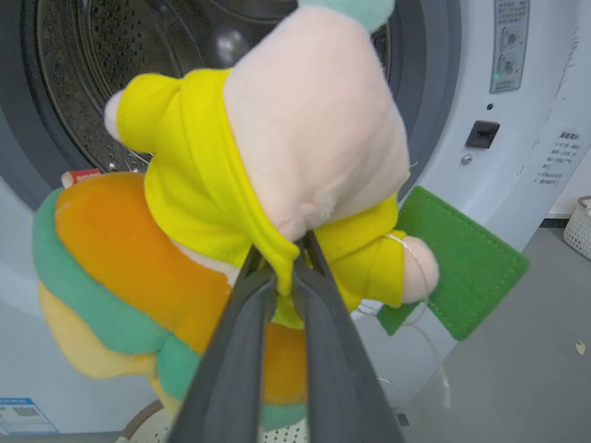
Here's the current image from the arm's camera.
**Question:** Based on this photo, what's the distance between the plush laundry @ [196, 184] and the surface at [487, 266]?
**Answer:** 9.5 centimetres

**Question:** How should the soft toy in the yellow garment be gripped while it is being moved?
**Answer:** Firmly by the fabric, without tearing it.

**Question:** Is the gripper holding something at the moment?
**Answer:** Yes, the gripper is holding a soft toy.

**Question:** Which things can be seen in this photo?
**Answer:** Plush toys, a green square item, a front-loading washing machine, gripper fingers, white baskets and a grey floor.

